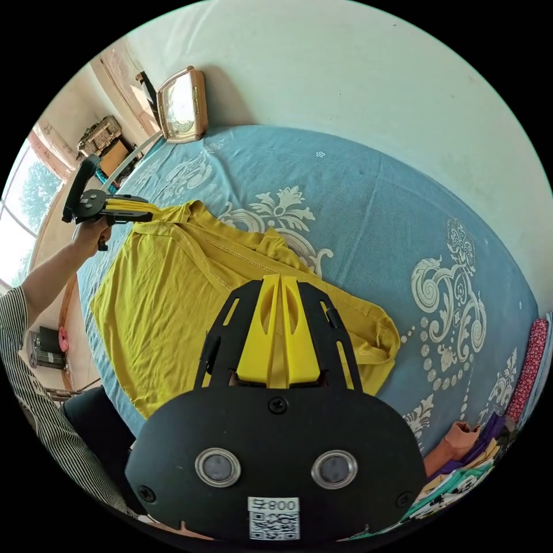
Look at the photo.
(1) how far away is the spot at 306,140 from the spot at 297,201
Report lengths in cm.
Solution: 26.0 centimeters
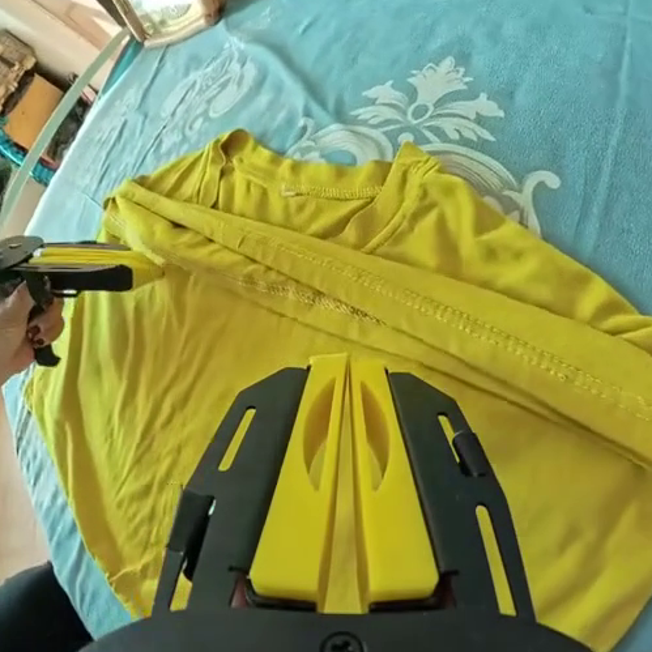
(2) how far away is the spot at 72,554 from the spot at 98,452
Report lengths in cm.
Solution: 15.6 centimeters
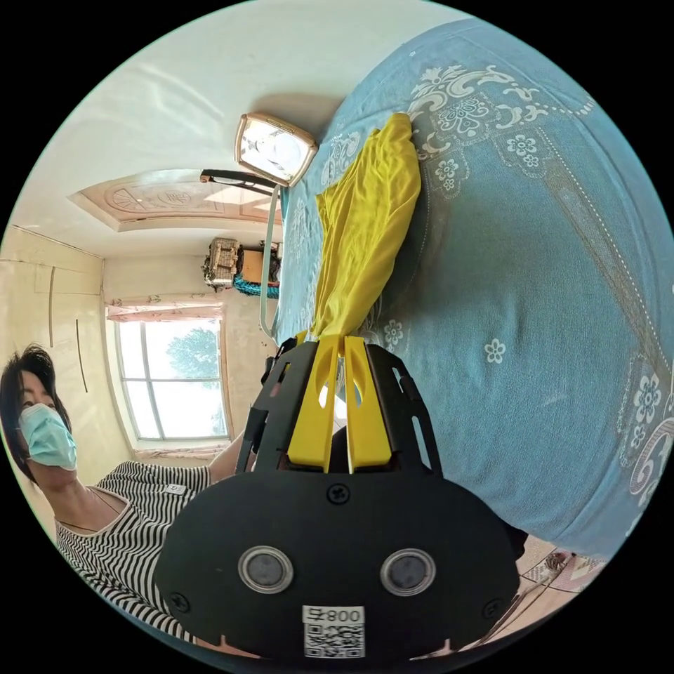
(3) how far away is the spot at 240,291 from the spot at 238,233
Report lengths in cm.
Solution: 103.6 centimeters
